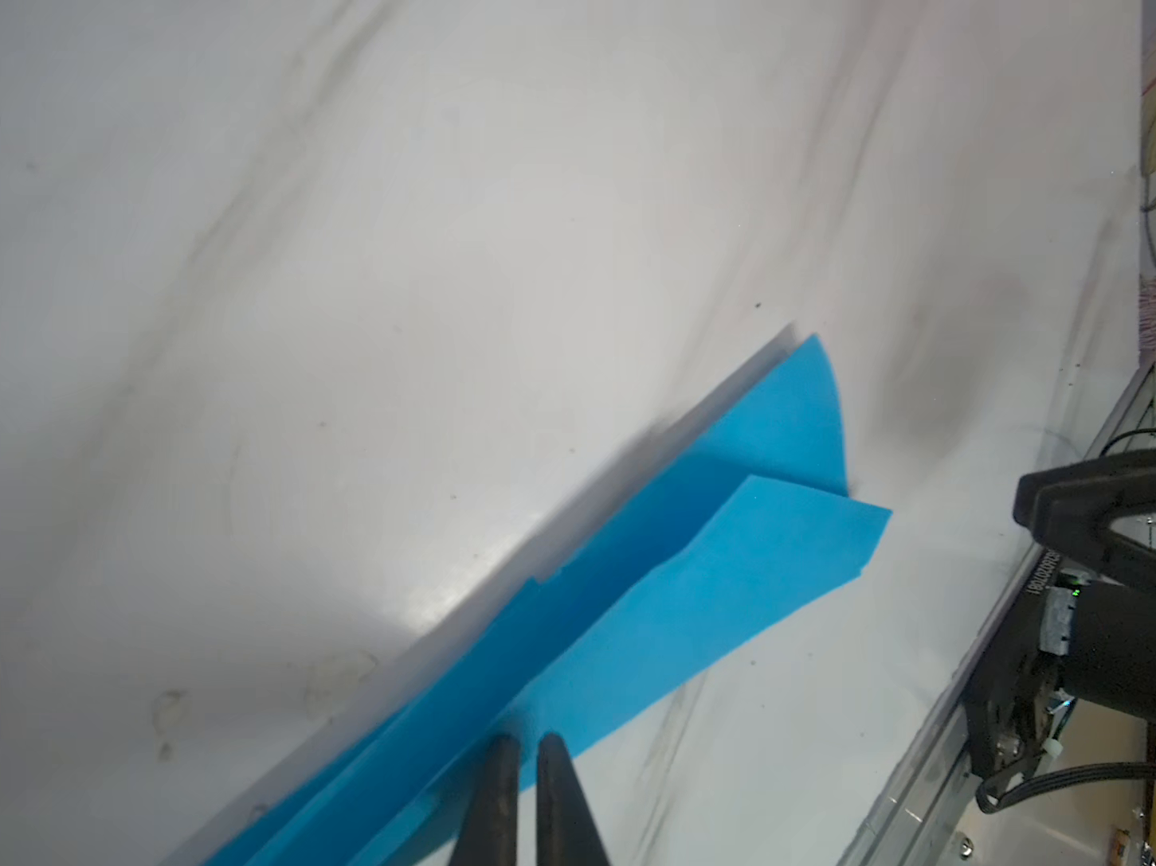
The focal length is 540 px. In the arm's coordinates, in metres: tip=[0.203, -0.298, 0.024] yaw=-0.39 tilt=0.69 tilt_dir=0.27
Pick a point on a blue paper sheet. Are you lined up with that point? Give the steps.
Blue paper sheet: pixel (560, 645)
Spot straight below the gripper: (479, 730)
Offset right in the image: about 0.014 m
Offset up in the image: about 0.016 m
Image right, in the arm's axes = (cos(yaw), sin(yaw)) = (cos(-0.39), sin(-0.39)) = (0.925, -0.380)
Image up, in the arm's axes = (-sin(yaw), cos(yaw)) = (0.380, 0.925)
Move = offset right * image right + offset up * image up = 0.014 * (0.925, -0.380) + 0.016 * (0.380, 0.925) = (0.019, 0.009) m
Target = tip + move = (0.203, -0.298) + (0.019, 0.009) = (0.222, -0.289) m
Length of the move = sqrt(0.019^2 + 0.009^2) = 0.021 m
Lined up (within 0.02 m)? 0.021 >= 0.02, so no
